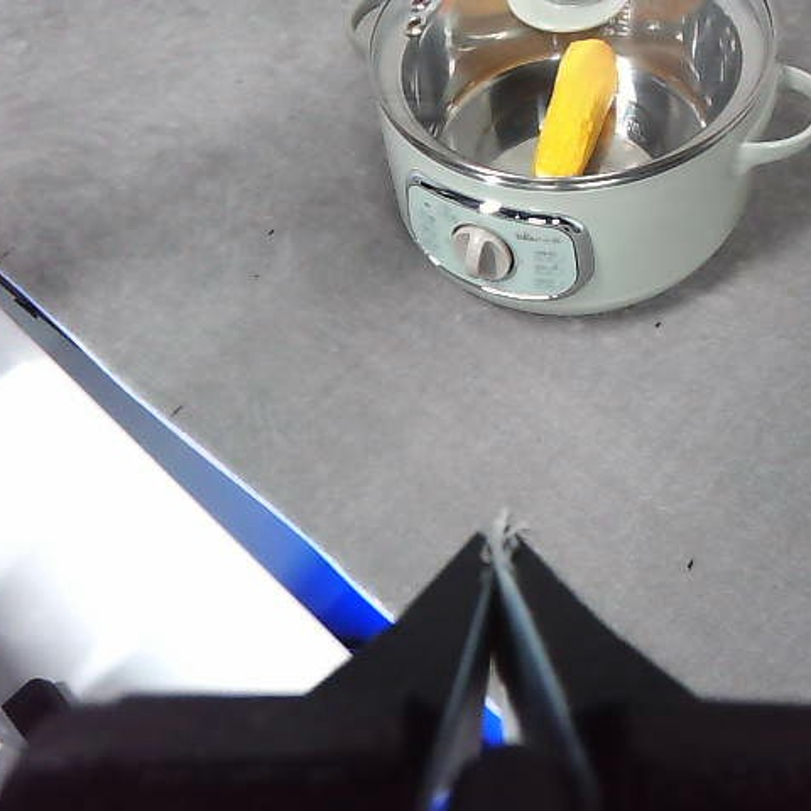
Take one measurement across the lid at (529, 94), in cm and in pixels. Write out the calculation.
Real size ~ 20.9 cm
Opposite edges: (381, 94), (757, 94)
Size in pixels = 757 - 381 = 376 px
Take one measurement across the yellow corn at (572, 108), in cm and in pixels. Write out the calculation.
Real size ~ 3.9 cm
Opposite edges: (549, 102), (604, 118)
Size in pixels = sqrt((604 - 549)**2 + (118 - 102)**2) = 57 px
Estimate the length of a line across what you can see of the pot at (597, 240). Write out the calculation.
Real size ~ 22.6 cm
Opposite edges: (387, 157), (789, 157)
Size in pixels = 789 - 387 = 402 px
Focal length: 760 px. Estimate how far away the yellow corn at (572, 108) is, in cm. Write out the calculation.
Depth = focal length * real size / size in pixels = 760 * 3.9 / 57 = 52.0 cm
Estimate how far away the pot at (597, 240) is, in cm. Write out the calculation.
Depth = focal length * real size / size in pixels = 760 * 22.6 / 402 = 42.7 cm
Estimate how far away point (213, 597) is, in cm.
44.4
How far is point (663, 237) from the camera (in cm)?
43.4
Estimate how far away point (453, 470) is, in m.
0.470
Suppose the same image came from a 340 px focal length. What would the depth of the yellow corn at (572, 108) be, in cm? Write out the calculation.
Depth = focal length * real size / size in pixels = 340 * 3.9 / 57 = 23.3 cm
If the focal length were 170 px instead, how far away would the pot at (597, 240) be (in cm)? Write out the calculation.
Depth = focal length * real size / size in pixels = 170 * 22.6 / 402 = 9.6 cm
